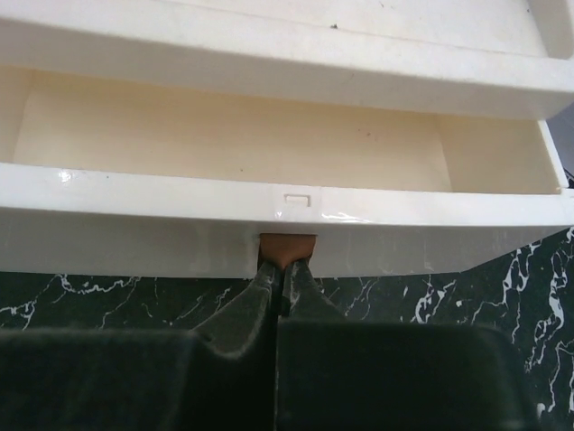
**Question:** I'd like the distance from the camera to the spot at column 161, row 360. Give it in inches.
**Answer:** Depth: 1.3 in.

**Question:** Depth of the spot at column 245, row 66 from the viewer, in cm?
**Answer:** Around 12.9 cm.

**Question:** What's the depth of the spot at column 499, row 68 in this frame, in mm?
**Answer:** Its depth is about 147 mm.

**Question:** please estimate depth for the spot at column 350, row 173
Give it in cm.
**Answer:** It's roughly 22.7 cm from the lens.

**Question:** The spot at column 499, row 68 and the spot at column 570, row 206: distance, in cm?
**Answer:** Around 6.3 cm, point to point.

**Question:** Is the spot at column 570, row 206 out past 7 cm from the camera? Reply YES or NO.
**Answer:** YES

